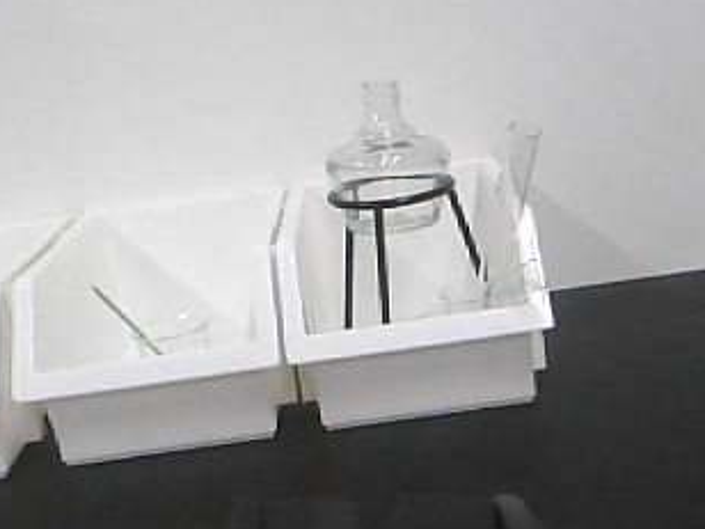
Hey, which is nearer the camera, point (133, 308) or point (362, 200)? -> point (362, 200)
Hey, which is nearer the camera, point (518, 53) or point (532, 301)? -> point (532, 301)
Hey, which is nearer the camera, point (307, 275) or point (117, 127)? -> point (307, 275)
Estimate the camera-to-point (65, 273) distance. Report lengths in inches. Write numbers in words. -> thirty inches
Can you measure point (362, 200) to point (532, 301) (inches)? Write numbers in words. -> five inches
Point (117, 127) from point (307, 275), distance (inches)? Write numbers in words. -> nine inches
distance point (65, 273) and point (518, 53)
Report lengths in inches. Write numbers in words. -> fourteen inches
